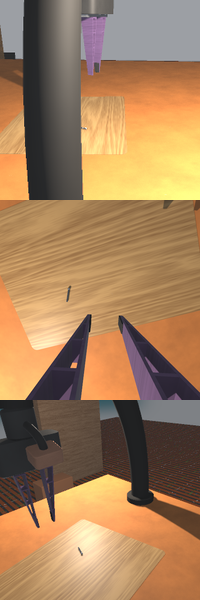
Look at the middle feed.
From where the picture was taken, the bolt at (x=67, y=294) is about 262 mm away.
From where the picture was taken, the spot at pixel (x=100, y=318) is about 276 mm away.
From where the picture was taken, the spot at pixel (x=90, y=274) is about 256 mm away.
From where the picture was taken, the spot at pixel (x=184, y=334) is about 280 mm away.
